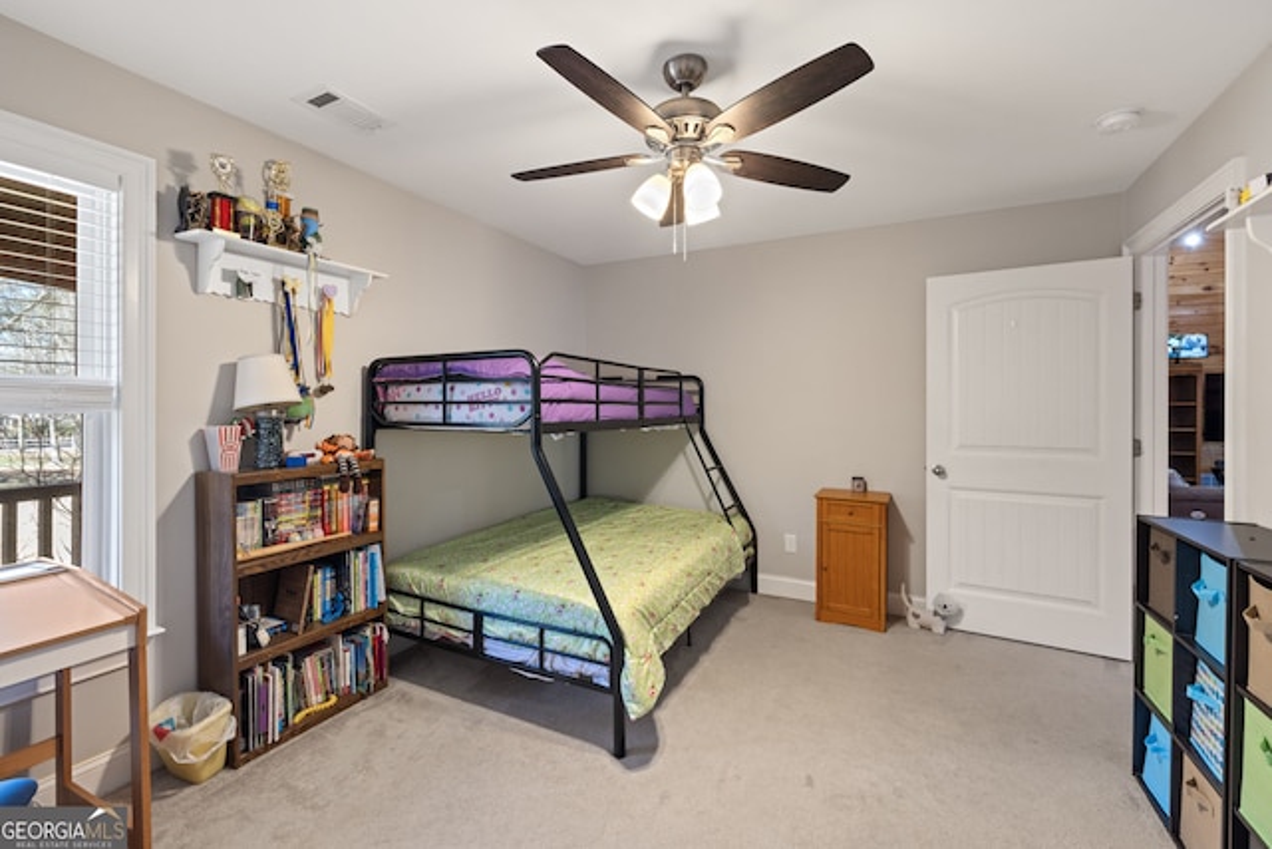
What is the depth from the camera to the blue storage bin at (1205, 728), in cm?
154.9
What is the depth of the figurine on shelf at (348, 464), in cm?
235.2
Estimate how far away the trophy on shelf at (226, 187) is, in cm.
202.5
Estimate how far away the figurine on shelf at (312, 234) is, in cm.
232.6
